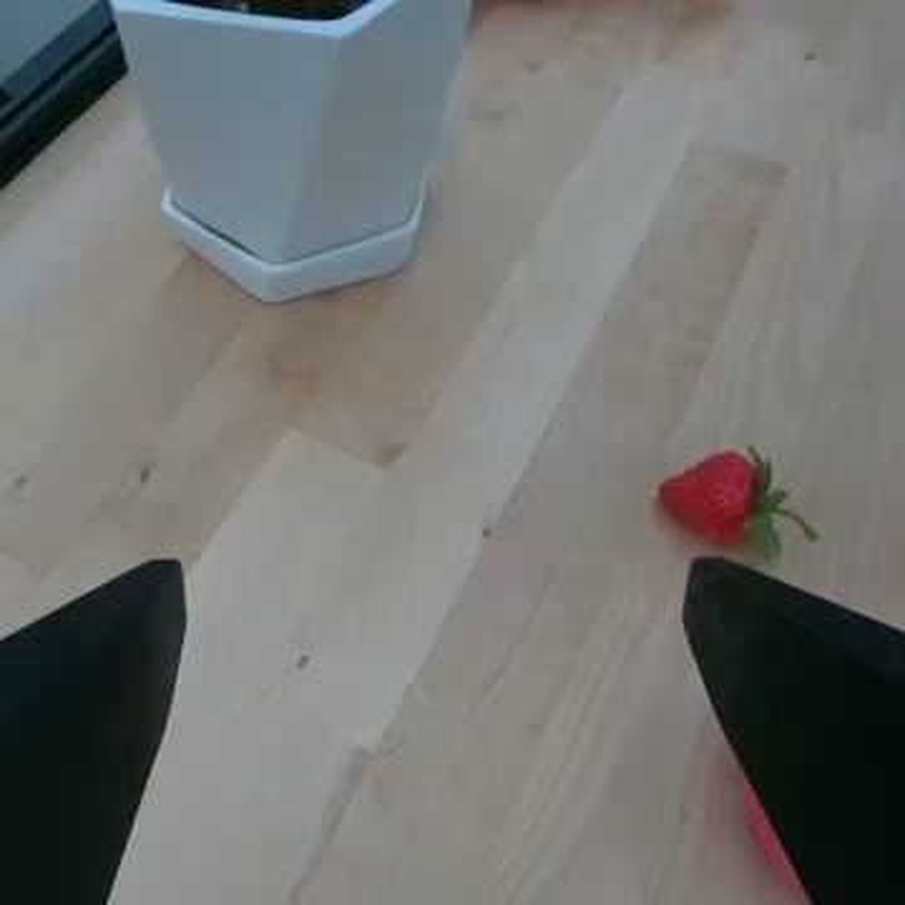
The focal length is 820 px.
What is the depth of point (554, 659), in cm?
29.1
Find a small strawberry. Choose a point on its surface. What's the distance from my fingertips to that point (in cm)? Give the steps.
Where the fingertips would meet: at (444, 602), depth ≈ 11.0 cm
Small strawberry: at (722, 501), depth ≈ 29.7 cm
Ahead = object depth − fingertip depth = 29.7 − 11.0 = 18.7 cm
Right of the fingertips ≈ 11.9 cm
Down from the fingertips ≈ -0.4 cm
Straight-line distance = √(ahead² + right² + down²) = √(18.7² + 11.9² + (-0.4)²) = 22.2 cm
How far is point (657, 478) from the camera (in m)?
0.327
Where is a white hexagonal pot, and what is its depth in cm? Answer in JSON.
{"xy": [292, 104], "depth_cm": 27.8}
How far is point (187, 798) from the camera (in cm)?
27.0
